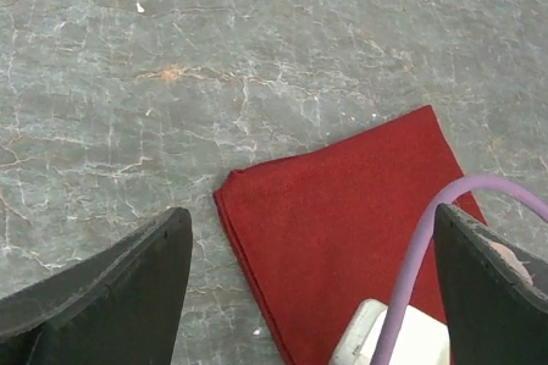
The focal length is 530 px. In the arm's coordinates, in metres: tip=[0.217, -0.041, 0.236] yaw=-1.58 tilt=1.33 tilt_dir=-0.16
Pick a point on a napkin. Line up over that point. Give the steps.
Napkin: pixel (328, 213)
Where the gripper would land: (125, 306)
Error right in the picture ≈ 0.151 m
Error up in the picture ≈ 0.083 m
Picture right, in the arm's axes = (cos(yaw), sin(yaw)) = (cos(-1.58), sin(-1.58)) = (-0.009, -1.000)
Picture up, in the arm's axes = (-sin(yaw), cos(yaw)) = (1.000, -0.009)
Move = error right × picture right + error up × picture up = 0.151 × (-0.009, -1.000) + 0.083 × (1.000, -0.009) = (0.082, -0.152) m
Target = tip + move = (0.217, -0.041) + (0.082, -0.152) = (0.299, -0.193) m
Distance to move = √(0.082² + (-0.152)²) = 0.173 m
Lined up already (within 0.02 m)? 0.173 ≥ 0.02, so no
